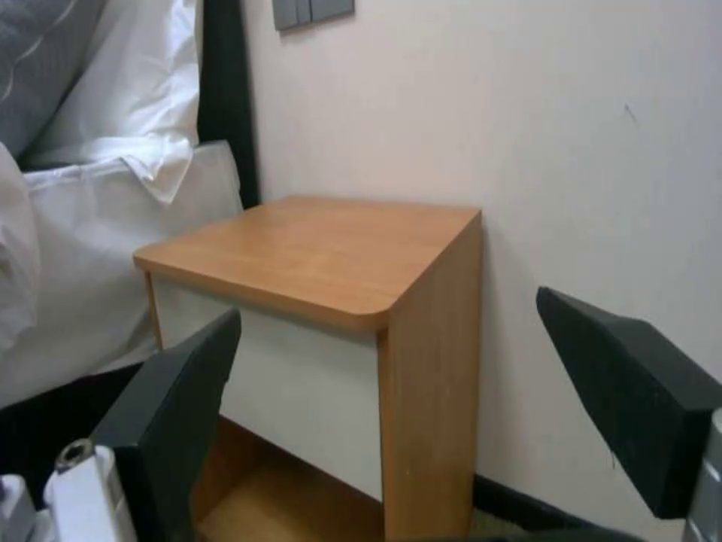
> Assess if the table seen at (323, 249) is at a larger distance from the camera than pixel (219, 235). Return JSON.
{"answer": false}
